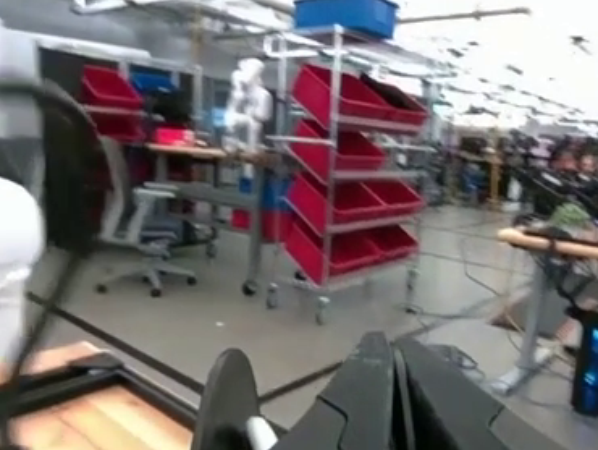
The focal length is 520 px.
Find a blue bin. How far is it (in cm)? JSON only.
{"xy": [354, 8], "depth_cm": 289.6}
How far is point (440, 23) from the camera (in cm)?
503.7
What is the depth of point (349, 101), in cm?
307.2
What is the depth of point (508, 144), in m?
5.331
